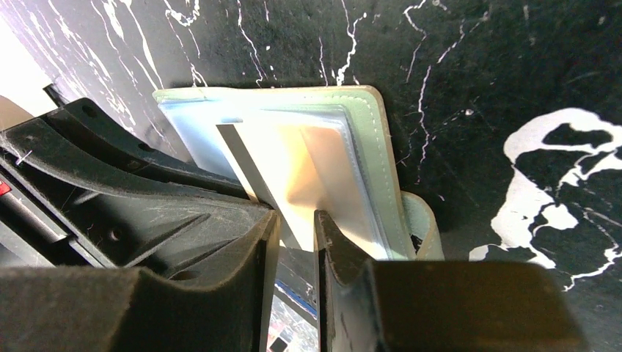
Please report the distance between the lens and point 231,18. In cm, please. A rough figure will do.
11 centimeters

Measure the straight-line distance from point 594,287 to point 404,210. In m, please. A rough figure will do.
0.06 meters

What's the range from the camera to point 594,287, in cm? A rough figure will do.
9 centimeters

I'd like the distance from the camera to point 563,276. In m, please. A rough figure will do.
0.09 meters

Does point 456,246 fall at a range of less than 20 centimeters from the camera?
yes

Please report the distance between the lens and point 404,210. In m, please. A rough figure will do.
0.12 meters

